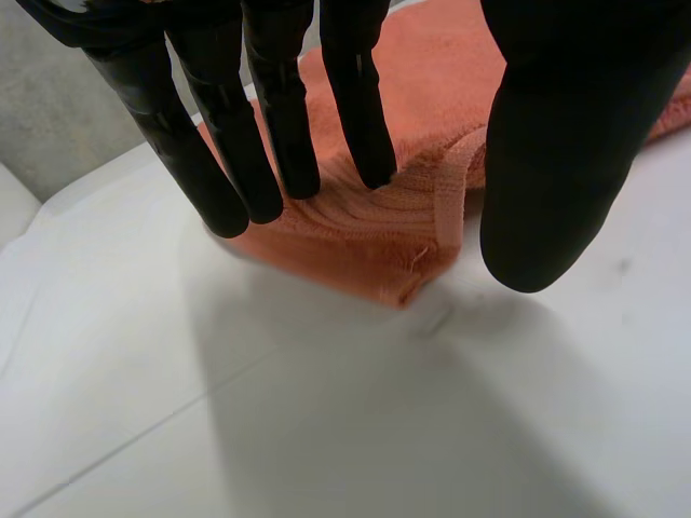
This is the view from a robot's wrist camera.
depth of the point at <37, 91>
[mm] 521 mm.
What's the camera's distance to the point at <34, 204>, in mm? 547 mm.
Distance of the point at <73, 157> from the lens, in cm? 56.4 cm.
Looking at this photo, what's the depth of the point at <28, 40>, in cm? 49.9 cm.
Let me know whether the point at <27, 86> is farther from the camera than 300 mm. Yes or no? Yes.
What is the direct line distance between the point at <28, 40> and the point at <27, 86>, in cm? 5.3 cm.
